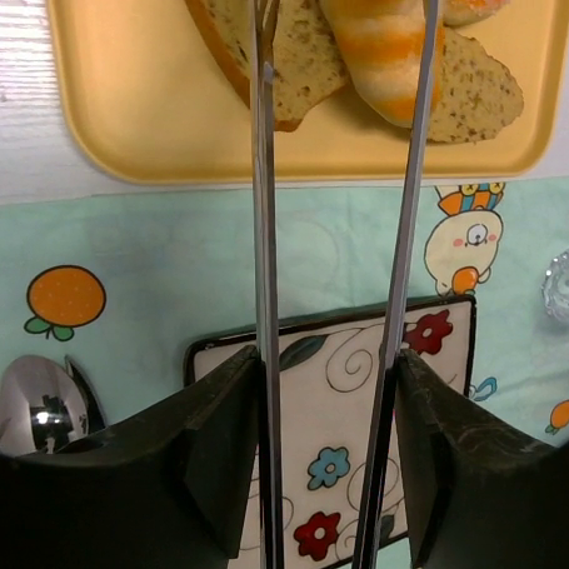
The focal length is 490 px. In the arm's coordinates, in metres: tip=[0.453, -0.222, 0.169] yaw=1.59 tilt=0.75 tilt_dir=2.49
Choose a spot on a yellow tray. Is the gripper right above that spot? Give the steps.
Yellow tray: at (153, 110)
Going straight down, the gripper lands at: (203, 258)
Offset right in the picture: about -0.019 m
Offset up in the picture: about 0.077 m
Picture right, in the arm's axes = (cos(yaw), sin(yaw)) = (cos(1.59), sin(1.59)) = (-0.019, 1.000)
Picture up, in the arm's axes = (-sin(yaw), cos(yaw)) = (-1.000, -0.019)
Move = offset right * picture right + offset up * picture up = -0.019 * (-0.019, 1.000) + 0.077 * (-1.000, -0.019) = (-0.077, -0.020) m
Goal = tip + move = (0.453, -0.222) + (-0.077, -0.020) = (0.376, -0.242) m
Length of the move = sqrt((-0.077)^2 + (-0.020)^2) = 0.080 m
Lined up (within 0.02 m)? 0.080 >= 0.02, so no
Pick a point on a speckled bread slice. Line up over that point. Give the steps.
Speckled bread slice: at (482, 101)
Going straight down, the gripper lands at: (203, 258)
Offset right in the picture: about 0.168 m
Offset up in the picture: about 0.086 m
Picture right, in the arm's axes = (cos(yaw), sin(yaw)) = (cos(1.59), sin(1.59)) = (-0.019, 1.000)
Picture up, in the arm's axes = (-sin(yaw), cos(yaw)) = (-1.000, -0.019)
Move = offset right * picture right + offset up * picture up = 0.168 * (-0.019, 1.000) + 0.086 * (-1.000, -0.019) = (-0.089, 0.166) m
Goal = tip + move = (0.453, -0.222) + (-0.089, 0.166) = (0.364, -0.056) m
Length of the move = sqrt((-0.089)^2 + 0.166^2) = 0.188 m
Already lined up (within 0.02 m)? 0.188 >= 0.02, so no
